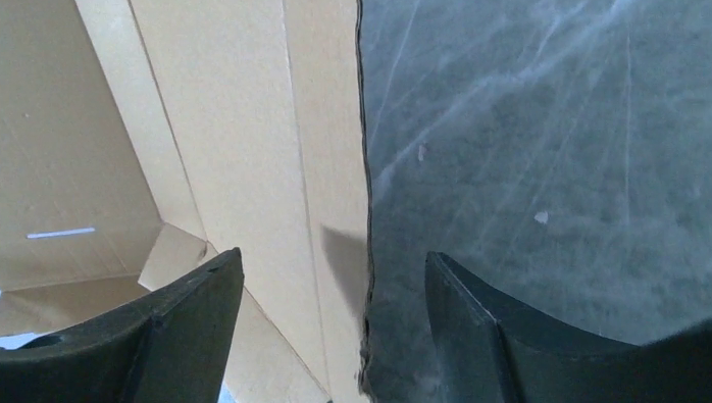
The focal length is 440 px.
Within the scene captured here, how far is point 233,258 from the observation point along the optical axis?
5.37 inches

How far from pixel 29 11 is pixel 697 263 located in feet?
1.225

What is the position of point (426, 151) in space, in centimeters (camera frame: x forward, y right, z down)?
(20.9, 3.3, -2.4)

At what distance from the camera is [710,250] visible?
0.107 metres

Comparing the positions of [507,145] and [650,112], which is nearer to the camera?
[650,112]

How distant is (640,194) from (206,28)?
17.2cm

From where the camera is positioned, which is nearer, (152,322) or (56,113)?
(152,322)

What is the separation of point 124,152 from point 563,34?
328 mm

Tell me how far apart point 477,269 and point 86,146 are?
0.322 meters

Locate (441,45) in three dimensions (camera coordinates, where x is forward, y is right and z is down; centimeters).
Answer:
(21.2, 4.1, -7.5)

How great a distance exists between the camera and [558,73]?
152mm

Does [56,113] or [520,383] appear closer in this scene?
[520,383]

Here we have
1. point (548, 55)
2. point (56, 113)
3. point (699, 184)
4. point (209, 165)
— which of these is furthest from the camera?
point (56, 113)

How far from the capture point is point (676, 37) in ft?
0.395

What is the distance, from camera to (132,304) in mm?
98

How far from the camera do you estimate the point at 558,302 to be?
0.139m

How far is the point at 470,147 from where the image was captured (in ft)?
0.606

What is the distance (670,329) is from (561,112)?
73 mm

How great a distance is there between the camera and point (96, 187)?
0.369 metres

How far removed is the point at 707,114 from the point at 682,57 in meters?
0.018

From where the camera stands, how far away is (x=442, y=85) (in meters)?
0.208

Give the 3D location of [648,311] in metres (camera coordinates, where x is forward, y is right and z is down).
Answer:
(0.116, 0.077, 0.029)

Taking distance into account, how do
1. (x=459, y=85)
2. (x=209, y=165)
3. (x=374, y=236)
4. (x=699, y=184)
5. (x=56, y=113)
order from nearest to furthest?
1. (x=699, y=184)
2. (x=459, y=85)
3. (x=374, y=236)
4. (x=209, y=165)
5. (x=56, y=113)
